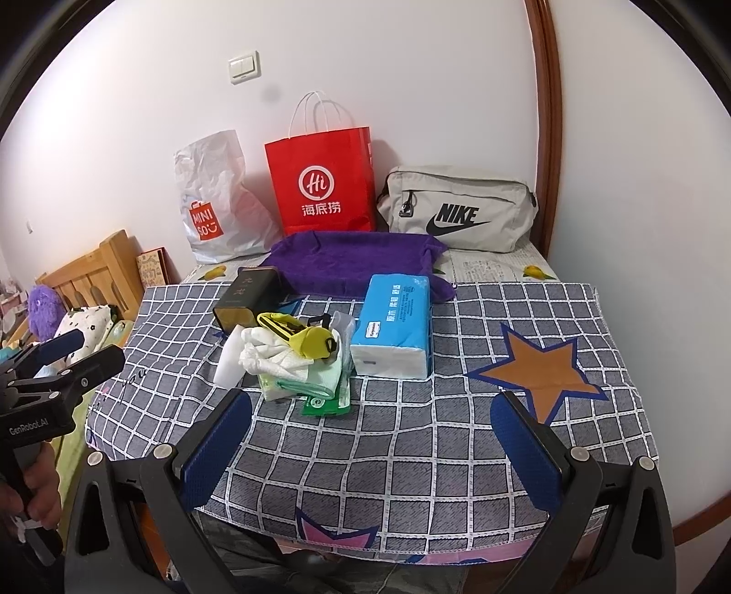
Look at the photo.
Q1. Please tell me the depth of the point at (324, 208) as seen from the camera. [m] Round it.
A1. 0.62 m.

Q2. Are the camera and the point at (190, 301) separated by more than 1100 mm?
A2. No

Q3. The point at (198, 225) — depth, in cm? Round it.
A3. I'd estimate 57 cm.

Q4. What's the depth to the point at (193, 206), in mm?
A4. I'd estimate 537 mm.

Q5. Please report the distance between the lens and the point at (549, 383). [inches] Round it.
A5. Somewhere near 12 in.

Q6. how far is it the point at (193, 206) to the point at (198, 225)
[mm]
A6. roughly 52 mm

